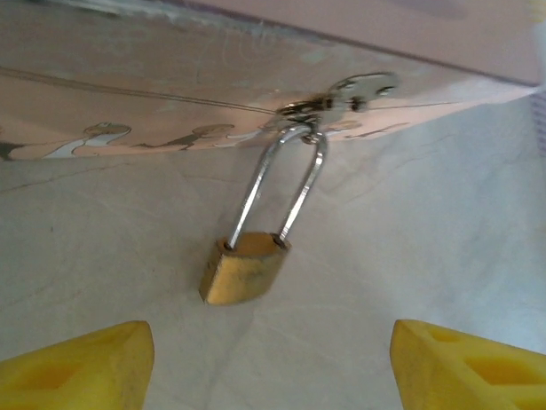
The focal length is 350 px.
Measured point to point, the hasp @ column 353, row 87 and pixel column 542, row 385 are 7.0 cm apart.
Judging by eye, the hasp @ column 353, row 87 is 8.5 cm from the camera.
Along the camera's viewing axis, the table @ column 451, row 243 is 26.3 cm out.
Pixel column 401, row 107 lies at a distance from the table @ column 451, row 243 of about 17.3 cm.
Along the viewing axis, pixel column 470, row 287 lies beyond pixel column 401, row 107 by 14.5 cm.
Straight-line distance, pixel column 238, row 150 to pixel column 470, row 287: 22.8 cm.
